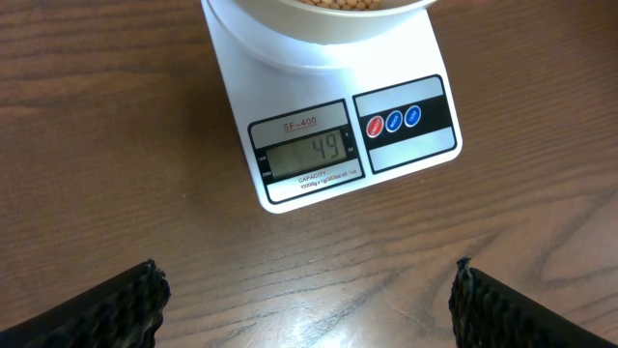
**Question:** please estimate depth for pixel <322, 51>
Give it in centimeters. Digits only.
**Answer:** 19.8

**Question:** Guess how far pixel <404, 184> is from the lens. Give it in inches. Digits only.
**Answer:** 9.2

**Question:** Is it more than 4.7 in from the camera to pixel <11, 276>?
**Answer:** yes

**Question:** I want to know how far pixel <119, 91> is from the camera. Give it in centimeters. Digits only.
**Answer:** 21.3

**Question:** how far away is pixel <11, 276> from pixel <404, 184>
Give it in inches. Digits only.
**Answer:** 10.5

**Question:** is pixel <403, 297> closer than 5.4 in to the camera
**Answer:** no

